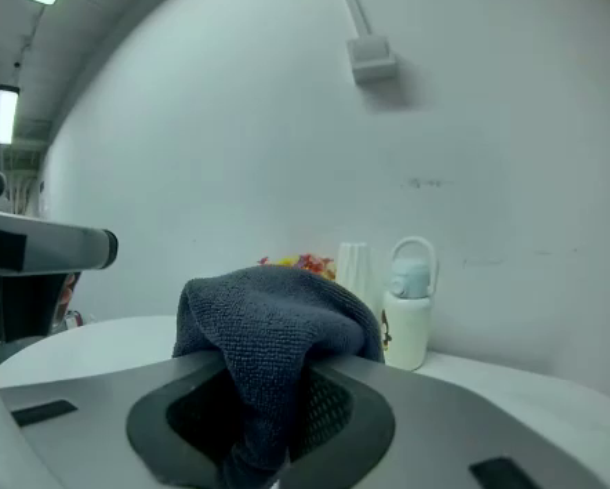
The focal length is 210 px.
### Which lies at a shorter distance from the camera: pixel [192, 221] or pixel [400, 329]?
Pixel [400, 329]

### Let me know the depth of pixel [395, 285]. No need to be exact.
~32 centimeters

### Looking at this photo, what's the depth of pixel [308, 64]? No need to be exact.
~40 centimeters

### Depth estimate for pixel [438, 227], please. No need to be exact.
~37 centimeters

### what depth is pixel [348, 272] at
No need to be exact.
~35 centimeters

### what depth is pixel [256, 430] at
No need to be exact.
~7 centimeters

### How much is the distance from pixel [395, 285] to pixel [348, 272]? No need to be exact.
~8 centimeters

